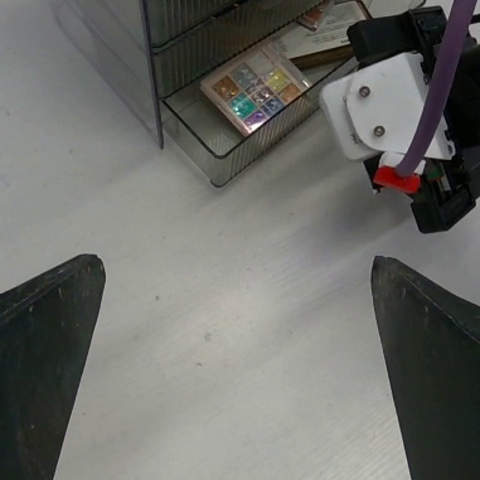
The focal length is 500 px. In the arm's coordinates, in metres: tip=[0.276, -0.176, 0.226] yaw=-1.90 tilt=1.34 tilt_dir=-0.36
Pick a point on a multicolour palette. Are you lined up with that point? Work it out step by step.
Multicolour palette: at (260, 82)
Spot straight below the gripper: (209, 369)
Error right in the picture ≈ 0.029 m
Error up in the picture ≈ 0.214 m
Picture right, in the arm's axes = (cos(yaw), sin(yaw)) = (cos(-1.90), sin(-1.90)) = (-0.323, -0.946)
Picture up, in the arm's axes = (-sin(yaw), cos(yaw)) = (0.946, -0.323)
Move = error right × picture right + error up × picture up = 0.029 × (-0.323, -0.946) + 0.214 × (0.946, -0.323) = (0.193, -0.097) m
Target = tip + move = (0.276, -0.176) + (0.193, -0.097) = (0.469, -0.273) m
Length of the move = √(0.193² + (-0.097)²) = 0.216 m
Lined up (within 0.02 m)? 0.216 ≥ 0.02, so no
